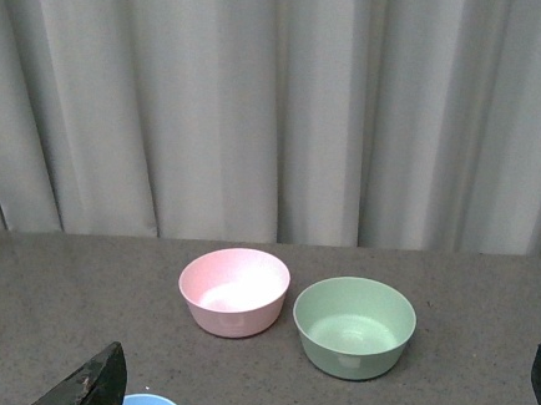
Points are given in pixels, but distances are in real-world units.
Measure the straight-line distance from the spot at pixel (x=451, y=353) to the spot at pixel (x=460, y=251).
approx. 259 mm
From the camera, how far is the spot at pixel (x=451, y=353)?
approx. 484 mm
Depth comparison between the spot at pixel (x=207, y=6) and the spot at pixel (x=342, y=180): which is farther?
the spot at pixel (x=342, y=180)
